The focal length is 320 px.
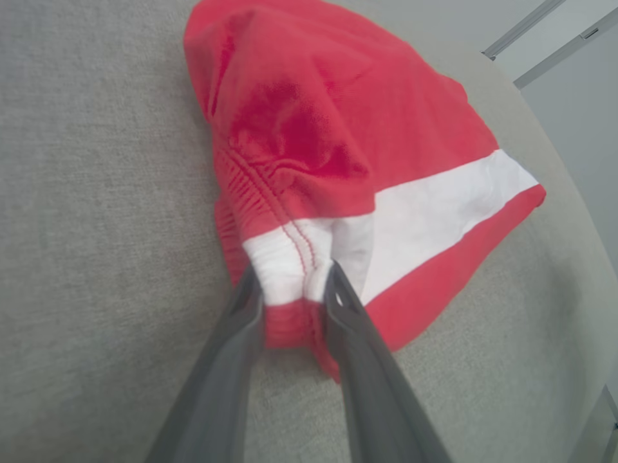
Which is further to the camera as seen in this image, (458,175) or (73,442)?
(458,175)

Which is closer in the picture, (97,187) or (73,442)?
(73,442)

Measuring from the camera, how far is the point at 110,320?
3.80 inches

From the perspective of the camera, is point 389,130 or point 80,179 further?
point 389,130

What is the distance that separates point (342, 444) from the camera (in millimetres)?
127

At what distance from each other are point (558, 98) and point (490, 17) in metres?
0.313

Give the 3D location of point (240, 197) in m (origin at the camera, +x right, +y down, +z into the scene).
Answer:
(-0.021, -0.010, 0.097)

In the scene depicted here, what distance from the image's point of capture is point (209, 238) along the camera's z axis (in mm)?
122

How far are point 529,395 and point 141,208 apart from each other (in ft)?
0.855

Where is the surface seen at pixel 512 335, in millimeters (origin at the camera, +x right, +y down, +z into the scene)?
(140, 72, 222)

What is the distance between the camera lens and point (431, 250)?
0.482 ft

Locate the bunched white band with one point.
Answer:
[286,256]

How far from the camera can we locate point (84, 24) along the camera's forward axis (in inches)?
4.99

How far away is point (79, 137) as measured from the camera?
10.9cm

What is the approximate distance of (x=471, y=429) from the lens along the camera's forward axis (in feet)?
0.564

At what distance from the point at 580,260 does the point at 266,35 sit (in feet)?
1.344

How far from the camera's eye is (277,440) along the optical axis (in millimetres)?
113

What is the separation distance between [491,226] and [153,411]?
0.192m
